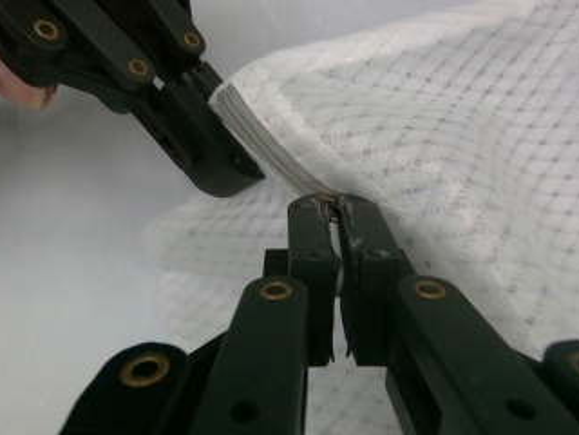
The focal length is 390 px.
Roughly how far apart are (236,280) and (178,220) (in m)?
0.042

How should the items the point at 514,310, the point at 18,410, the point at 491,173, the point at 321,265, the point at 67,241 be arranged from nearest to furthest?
1. the point at 321,265
2. the point at 514,310
3. the point at 491,173
4. the point at 18,410
5. the point at 67,241

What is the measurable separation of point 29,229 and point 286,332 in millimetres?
199

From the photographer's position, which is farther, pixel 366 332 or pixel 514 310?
pixel 514 310

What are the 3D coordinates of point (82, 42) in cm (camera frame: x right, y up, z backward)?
(-5.8, 4.9, -11.1)

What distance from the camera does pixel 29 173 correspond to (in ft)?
0.740

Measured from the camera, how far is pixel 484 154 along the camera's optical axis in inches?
5.11

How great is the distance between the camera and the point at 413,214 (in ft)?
0.348

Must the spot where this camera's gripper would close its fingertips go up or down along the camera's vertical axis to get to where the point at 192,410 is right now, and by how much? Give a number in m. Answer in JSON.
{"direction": "down", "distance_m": 0.021}

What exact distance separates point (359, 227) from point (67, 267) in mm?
158

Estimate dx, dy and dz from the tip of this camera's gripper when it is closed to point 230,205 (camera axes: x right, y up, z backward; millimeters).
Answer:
(-37, 11, -46)

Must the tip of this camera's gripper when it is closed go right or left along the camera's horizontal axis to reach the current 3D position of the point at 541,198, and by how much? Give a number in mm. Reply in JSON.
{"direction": "right", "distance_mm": 68}

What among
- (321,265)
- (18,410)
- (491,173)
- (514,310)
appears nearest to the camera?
(321,265)

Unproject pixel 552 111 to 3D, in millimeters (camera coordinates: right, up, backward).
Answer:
(93, 37, -133)

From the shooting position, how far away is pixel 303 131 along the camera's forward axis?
113 mm

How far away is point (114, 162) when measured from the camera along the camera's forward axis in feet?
0.665

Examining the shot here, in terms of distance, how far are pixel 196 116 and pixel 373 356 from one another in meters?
0.090

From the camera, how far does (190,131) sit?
129mm

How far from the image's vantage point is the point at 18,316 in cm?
18.5

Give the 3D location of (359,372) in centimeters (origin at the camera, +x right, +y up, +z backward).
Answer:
(2.1, -4.6, -11.5)

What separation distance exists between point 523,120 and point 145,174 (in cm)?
16.3

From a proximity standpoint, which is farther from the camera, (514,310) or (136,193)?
(136,193)

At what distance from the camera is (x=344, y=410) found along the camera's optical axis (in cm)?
12.0

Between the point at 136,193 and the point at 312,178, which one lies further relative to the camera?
the point at 136,193

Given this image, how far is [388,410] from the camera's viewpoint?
0.358 ft

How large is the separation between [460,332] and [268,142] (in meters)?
0.077

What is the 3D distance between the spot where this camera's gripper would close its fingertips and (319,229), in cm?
3.0
